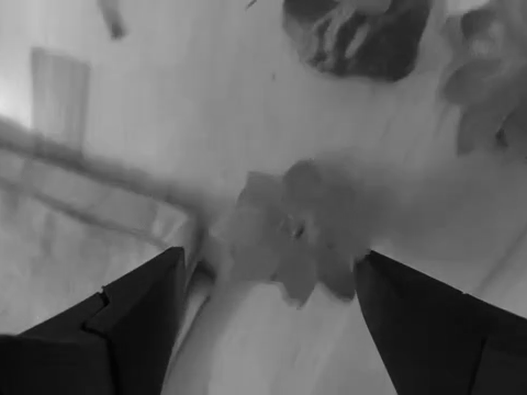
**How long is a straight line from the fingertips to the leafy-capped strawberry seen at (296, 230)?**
2.0 centimetres

